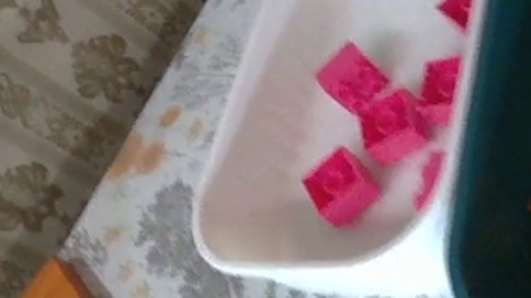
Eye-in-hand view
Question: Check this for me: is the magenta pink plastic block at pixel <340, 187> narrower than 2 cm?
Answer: No

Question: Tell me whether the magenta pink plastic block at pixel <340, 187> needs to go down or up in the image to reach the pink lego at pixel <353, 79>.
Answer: Up

